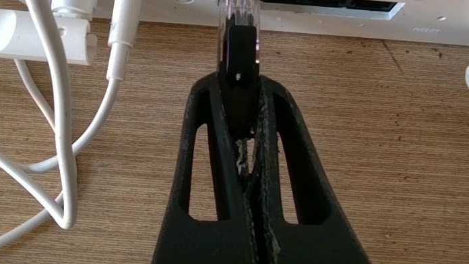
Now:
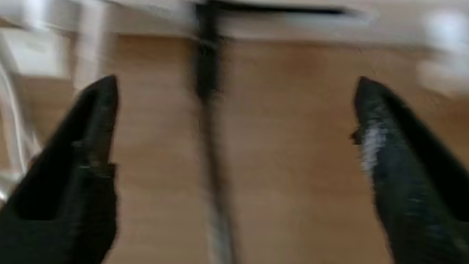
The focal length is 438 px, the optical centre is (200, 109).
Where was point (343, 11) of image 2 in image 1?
[379, 4]
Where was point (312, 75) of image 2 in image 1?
[339, 69]
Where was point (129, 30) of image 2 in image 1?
[151, 16]
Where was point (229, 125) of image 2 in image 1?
hidden
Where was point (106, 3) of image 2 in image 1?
out of view
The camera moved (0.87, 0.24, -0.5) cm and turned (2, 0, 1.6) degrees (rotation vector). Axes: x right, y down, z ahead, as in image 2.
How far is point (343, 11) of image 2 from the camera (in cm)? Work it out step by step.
Same point in image 1: (379, 4)
Lens distortion: small
With the camera's turn undone = (379, 4) rotated by (-2, 0, -1.6) degrees = (375, 15)
Parallax in x = 375 - 343 = 32 px
Pixels from centre = 375 - 200 = 175 px
Depth = (focal length * move right - pixels from centre * move ahead) / parallax = (438 * 0.87 - 175 * (-0.5)) / 32 = (381.06 - (-87.5)) / 32 = 468.56 / 32 = 14.6 cm
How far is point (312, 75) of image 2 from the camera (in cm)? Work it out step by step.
Same point in image 1: (339, 69)
Lens distortion: small
With the camera's turn undone = (339, 69) rotated by (-2, 0, -1.6) degrees = (338, 81)
Parallax in x = 338 - 312 = 26 px
Pixels from centre = 338 - 200 = 138 px
Depth = (focal length * move right - pixels from centre * move ahead) / parallax = (438 * 0.87 - 138 * (-0.5)) / 26 = (381.06 - (-69)) / 26 = 450.06 / 26 = 17.3 cm
